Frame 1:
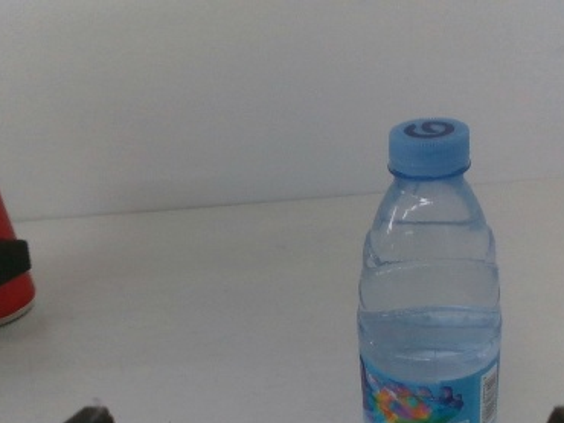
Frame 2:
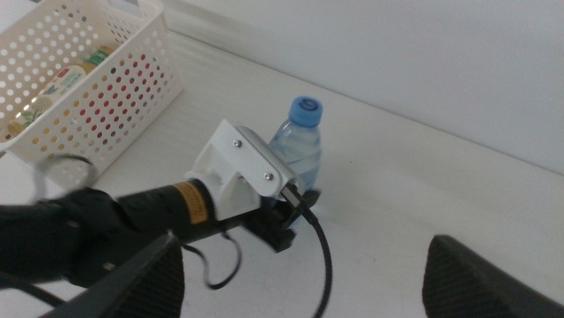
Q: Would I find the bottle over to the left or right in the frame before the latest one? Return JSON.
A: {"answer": "right"}
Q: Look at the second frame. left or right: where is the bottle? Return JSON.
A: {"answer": "left"}
